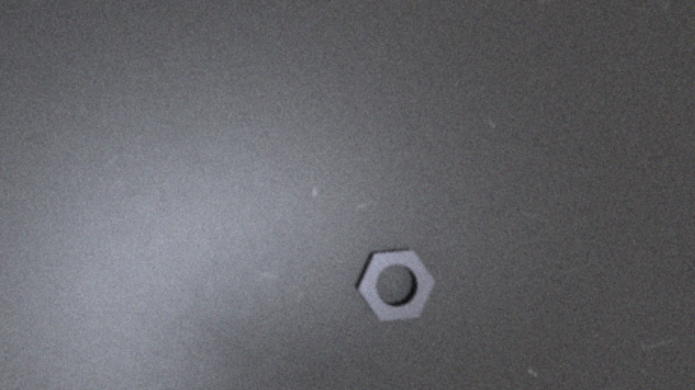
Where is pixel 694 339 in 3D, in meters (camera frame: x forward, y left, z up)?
(0.246, -0.108, -0.045)

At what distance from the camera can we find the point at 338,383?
23.4 cm

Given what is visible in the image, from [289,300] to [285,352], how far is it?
1.6 cm

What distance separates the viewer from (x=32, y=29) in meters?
0.225

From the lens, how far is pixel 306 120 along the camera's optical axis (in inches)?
9.20

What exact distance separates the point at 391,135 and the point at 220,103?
51mm

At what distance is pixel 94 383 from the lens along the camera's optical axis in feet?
0.742

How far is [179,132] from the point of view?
0.229 m

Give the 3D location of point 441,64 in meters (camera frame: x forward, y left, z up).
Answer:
(0.238, -0.028, 0.040)

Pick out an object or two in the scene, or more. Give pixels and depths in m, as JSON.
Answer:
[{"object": "nut", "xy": [414, 295], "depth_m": 0.228}]

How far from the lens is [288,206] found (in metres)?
0.233

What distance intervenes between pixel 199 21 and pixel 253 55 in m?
0.018

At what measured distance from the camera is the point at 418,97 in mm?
237

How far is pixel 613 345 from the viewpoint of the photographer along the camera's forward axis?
0.243 metres
